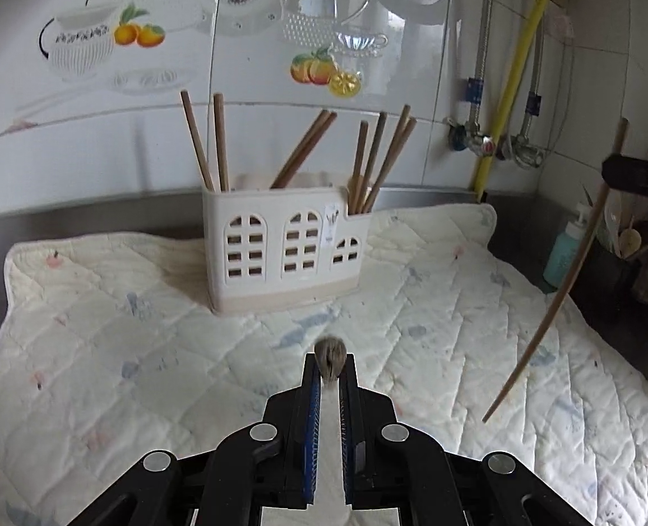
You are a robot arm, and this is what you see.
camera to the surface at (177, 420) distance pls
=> Approx. 24.2 cm.
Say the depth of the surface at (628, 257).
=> Approx. 43.9 cm.
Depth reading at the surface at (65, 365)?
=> Approx. 26.3 cm.
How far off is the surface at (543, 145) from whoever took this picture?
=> Approx. 59.4 cm.
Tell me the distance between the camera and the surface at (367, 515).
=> Approx. 18.9 cm.
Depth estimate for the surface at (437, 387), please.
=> Approx. 30.4 cm.
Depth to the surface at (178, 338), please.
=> Approx. 33.0 cm.
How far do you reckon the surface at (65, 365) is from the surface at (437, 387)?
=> Approx. 37.3 cm.
